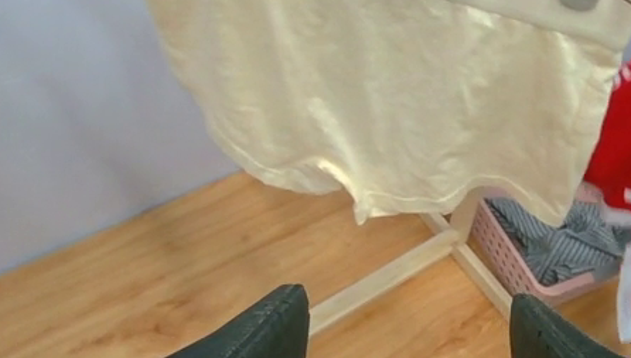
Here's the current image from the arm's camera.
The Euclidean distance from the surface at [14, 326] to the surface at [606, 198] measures 62.5 cm.
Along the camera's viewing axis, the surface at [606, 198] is 54.3 cm out.
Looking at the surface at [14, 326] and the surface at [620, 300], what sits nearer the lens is the surface at [620, 300].
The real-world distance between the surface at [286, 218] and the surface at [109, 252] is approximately 20.7 cm.
